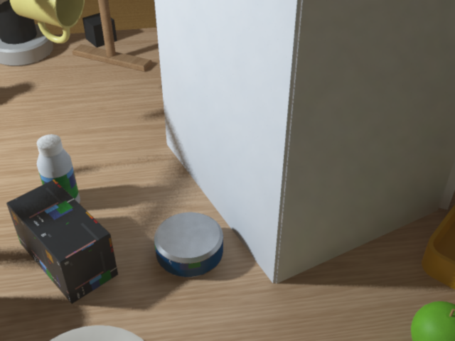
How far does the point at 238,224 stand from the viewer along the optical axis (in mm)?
720

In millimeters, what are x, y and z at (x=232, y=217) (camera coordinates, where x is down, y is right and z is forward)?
(61, 6, 733)

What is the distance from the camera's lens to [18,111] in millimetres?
957

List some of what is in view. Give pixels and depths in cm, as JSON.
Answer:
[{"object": "can", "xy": [188, 244], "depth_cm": 68.0}, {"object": "box", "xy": [64, 239], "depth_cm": 63.3}]

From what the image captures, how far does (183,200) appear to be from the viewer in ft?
2.591

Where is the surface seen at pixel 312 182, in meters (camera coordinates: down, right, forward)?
(0.012, 0.090, 0.596)

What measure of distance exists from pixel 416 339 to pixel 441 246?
0.176 metres

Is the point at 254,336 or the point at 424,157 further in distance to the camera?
the point at 424,157

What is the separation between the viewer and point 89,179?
2.703ft

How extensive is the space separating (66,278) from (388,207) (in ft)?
1.297

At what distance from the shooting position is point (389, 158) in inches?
25.23

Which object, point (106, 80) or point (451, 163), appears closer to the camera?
point (451, 163)

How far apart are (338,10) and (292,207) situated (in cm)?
22.0

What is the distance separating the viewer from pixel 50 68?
1.066 metres

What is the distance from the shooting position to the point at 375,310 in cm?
65.0

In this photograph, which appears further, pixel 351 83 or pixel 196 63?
pixel 196 63

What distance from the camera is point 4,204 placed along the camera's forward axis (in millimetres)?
784

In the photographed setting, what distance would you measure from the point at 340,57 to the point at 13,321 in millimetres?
458
